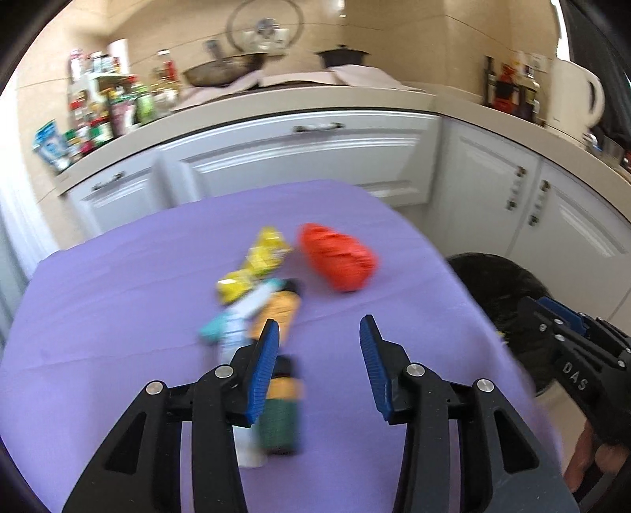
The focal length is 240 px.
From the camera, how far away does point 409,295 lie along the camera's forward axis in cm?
21.0

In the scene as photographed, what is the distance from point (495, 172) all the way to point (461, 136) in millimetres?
155

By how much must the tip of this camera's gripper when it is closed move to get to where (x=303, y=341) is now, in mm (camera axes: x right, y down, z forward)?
(-11, 24, 52)

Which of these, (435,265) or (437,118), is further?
(437,118)

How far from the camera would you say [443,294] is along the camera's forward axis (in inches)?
8.12

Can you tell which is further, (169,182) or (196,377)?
(169,182)

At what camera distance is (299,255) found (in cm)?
26.0

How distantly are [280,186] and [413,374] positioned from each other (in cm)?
37.9

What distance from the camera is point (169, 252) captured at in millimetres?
280

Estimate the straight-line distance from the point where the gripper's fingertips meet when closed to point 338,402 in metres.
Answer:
0.061

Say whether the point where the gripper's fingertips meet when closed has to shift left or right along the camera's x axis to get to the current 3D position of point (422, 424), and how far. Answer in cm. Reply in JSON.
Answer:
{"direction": "right", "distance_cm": 2.9}

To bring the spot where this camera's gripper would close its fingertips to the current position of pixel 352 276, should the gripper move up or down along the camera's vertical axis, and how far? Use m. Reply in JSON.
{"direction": "up", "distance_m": 0.025}

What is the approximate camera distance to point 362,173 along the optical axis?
0.632m

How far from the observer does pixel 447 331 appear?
0.177 m

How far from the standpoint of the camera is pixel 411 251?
0.838 feet

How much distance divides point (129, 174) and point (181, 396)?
669 millimetres

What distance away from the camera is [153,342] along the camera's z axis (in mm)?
179

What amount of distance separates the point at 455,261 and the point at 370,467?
348mm

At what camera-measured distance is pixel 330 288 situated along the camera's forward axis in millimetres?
222

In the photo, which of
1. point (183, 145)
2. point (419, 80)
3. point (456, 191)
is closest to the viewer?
point (183, 145)

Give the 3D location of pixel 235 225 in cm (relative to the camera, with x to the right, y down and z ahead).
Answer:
(-11.5, -5.5, 31.6)

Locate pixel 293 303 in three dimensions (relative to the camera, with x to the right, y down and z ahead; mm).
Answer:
(-20, 31, 195)

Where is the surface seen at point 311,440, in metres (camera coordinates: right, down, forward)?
(-0.004, 0.111, 0.124)

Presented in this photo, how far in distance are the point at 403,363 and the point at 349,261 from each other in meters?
0.124

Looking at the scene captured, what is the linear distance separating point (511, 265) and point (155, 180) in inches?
32.57

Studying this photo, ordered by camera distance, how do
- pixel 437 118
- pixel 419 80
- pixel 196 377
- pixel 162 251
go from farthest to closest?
pixel 419 80
pixel 437 118
pixel 162 251
pixel 196 377
